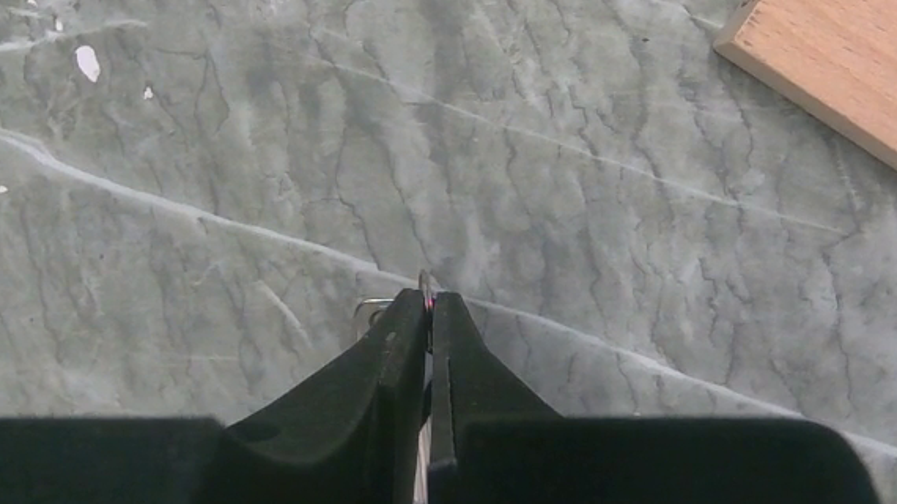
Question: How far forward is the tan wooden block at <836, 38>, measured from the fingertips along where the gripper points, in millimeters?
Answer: Close to 26 mm.

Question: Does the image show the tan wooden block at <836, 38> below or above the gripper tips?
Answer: In the image, the tan wooden block at <836, 38> is above the gripper tips.

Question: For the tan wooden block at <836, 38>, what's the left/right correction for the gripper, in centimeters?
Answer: That's 7.8 cm to the right.

